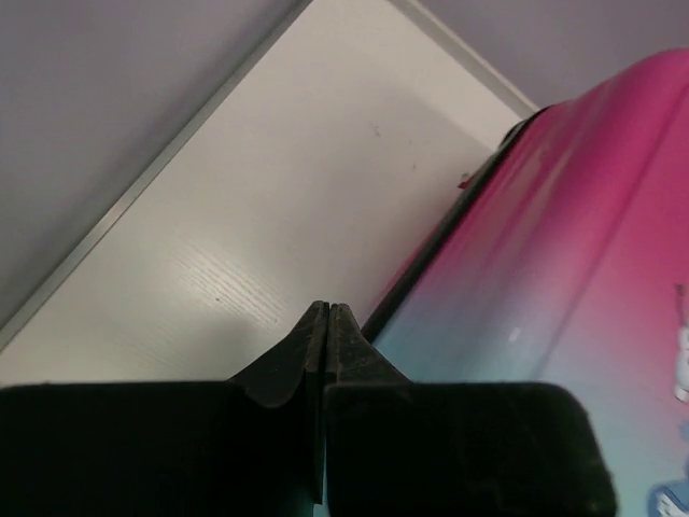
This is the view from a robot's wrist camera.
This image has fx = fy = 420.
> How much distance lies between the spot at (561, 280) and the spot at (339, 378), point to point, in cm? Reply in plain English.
The Euclidean distance from the spot at (561, 280) to the spot at (339, 378) measures 14.3 centimetres.
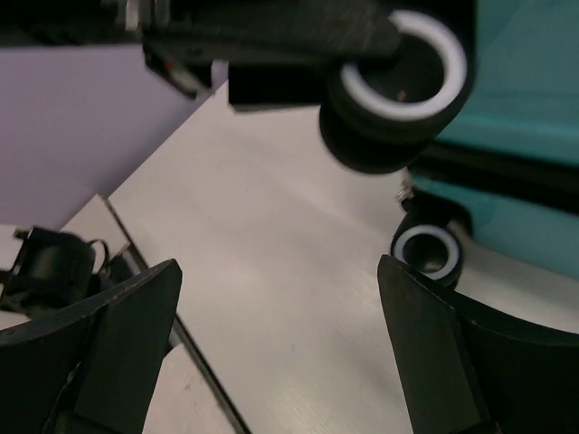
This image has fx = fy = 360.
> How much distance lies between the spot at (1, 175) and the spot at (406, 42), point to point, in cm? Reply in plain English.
The Euclidean distance from the spot at (1, 175) to the spot at (406, 42) measures 64.2 centimetres.
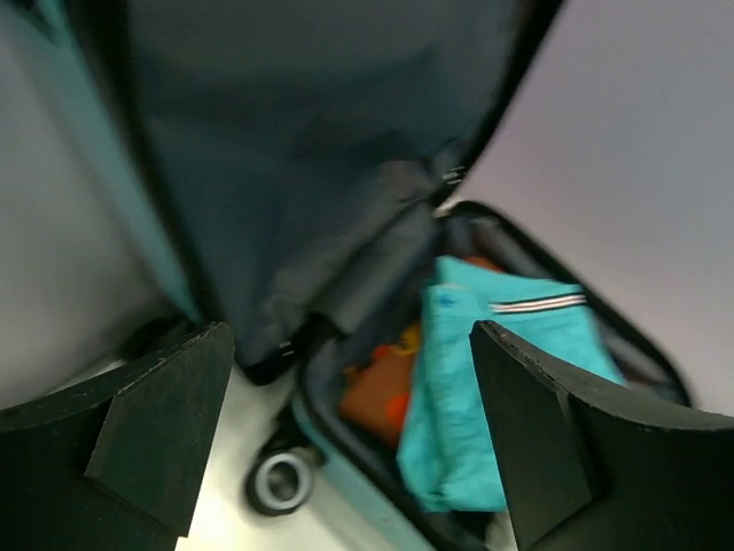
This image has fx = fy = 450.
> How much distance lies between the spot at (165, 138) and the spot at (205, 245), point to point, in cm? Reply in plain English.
The Euclidean distance from the spot at (165, 138) to the spot at (205, 245) measures 8.8 centimetres.
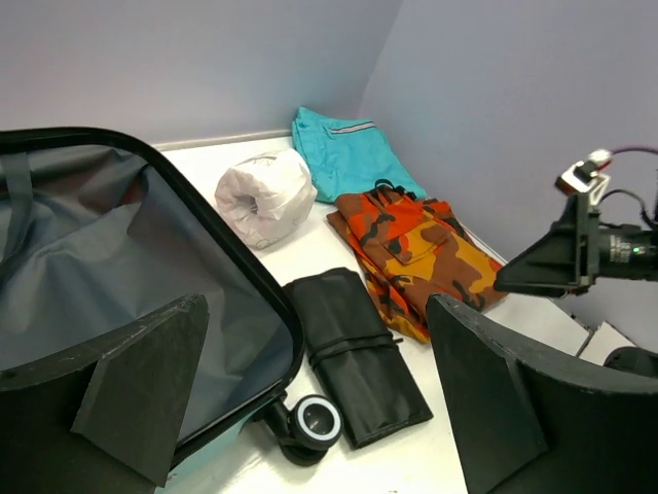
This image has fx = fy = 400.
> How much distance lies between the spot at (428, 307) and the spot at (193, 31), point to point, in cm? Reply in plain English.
The Euclidean distance from the spot at (428, 307) to the spot at (193, 31) measures 65.9 centimetres.
